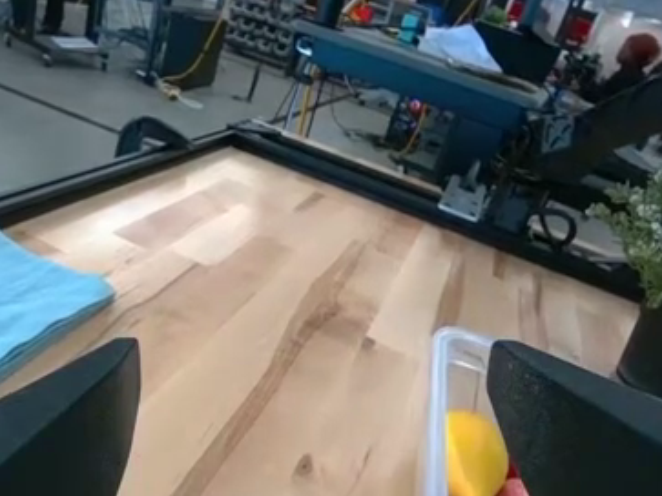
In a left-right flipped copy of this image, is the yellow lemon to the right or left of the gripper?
left
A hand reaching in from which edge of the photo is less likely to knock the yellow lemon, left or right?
left
